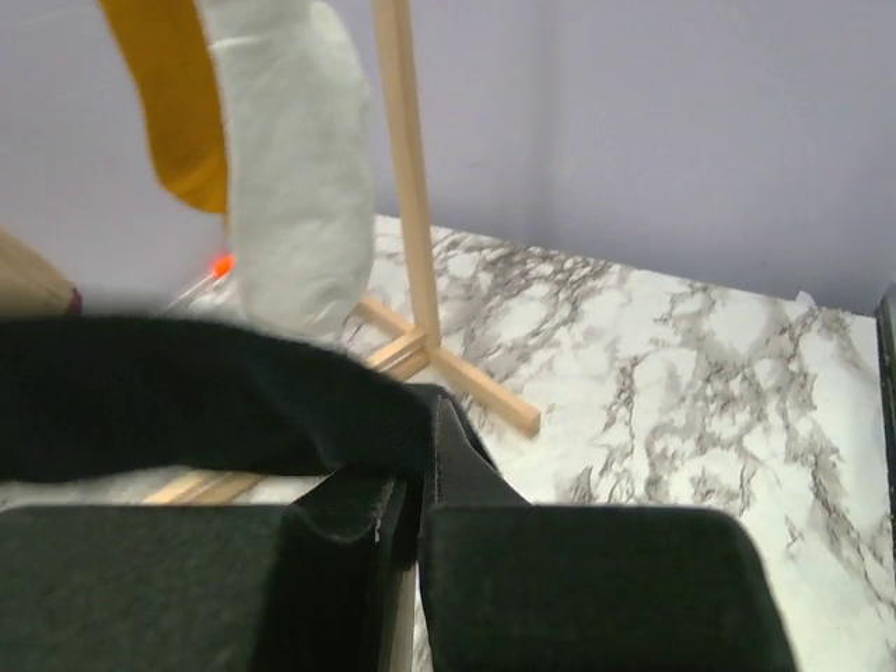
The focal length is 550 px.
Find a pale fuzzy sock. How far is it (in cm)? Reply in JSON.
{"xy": [294, 87], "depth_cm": 19.9}
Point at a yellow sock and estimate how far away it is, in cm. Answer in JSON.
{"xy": [160, 35], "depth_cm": 27.5}
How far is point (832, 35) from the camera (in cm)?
47.1
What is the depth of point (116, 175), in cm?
56.7
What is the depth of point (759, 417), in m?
0.466
